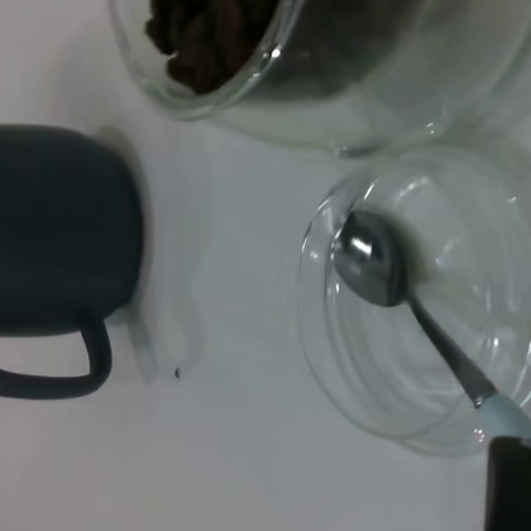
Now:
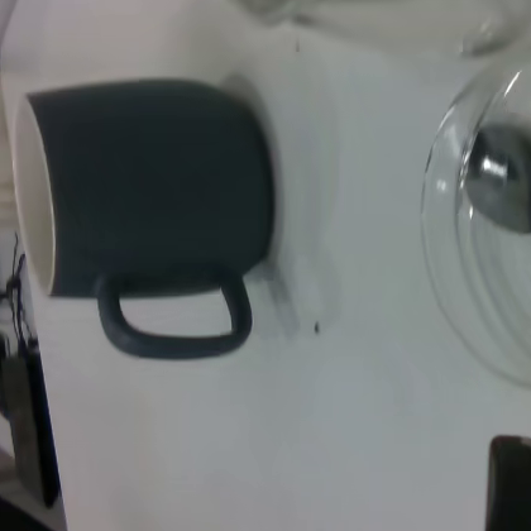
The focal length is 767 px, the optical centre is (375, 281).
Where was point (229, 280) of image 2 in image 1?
[90, 322]
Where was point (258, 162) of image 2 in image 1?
[131, 214]
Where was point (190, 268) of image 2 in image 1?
[55, 312]
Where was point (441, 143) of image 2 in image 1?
[319, 220]
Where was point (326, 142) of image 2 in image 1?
[202, 203]
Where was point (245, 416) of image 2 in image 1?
[93, 458]
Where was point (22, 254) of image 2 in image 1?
out of view
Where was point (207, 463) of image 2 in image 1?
[45, 505]
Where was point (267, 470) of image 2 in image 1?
[113, 512]
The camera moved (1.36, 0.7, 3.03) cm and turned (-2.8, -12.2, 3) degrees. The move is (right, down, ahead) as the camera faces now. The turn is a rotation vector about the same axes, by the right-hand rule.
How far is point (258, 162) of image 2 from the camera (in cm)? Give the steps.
Match in image 1: (131, 214)
Lens distortion: small
Corrected for the turn = (131, 214) rotated by (2.8, 12.2, -3) degrees = (297, 188)
Parallax in x = 297 - 258 = 39 px
Pixels from centre = 297 - 375 = -78 px
Depth = (focal length * move right - pixels from centre * move ahead) / parallax = (767 * 1.36 - (-78) * 3.03) / 39 = (1043.12 - (-236.34)) / 39 = 1279.46 / 39 = 32.8 cm
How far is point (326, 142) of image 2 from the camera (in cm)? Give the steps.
Match in image 1: (202, 203)
Lens distortion: small
Corrected for the turn = (202, 203) rotated by (2.8, 12.2, -3) degrees = (363, 172)
Parallax in x = 363 - 326 = 37 px
Pixels from centre = 363 - 375 = -12 px
Depth = (focal length * move right - pixels from centre * move ahead) / parallax = (767 * 1.36 - (-12) * 3.03) / 37 = (1043.12 - (-36.36)) / 37 = 1079.48 / 37 = 29.2 cm
